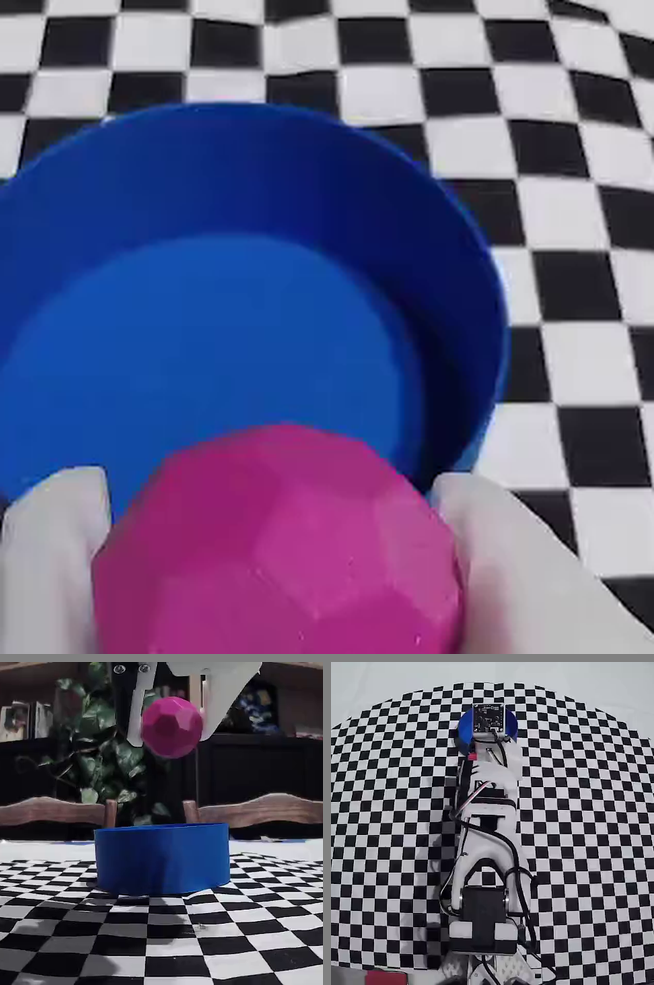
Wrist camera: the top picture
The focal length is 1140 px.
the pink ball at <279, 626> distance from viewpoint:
4 inches
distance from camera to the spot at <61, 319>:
9 inches
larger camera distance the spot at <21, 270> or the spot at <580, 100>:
the spot at <580, 100>
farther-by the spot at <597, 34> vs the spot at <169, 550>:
8 inches
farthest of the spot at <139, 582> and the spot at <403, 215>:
the spot at <403, 215>
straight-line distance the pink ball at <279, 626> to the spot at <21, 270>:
6 inches
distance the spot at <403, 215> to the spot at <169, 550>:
6 inches
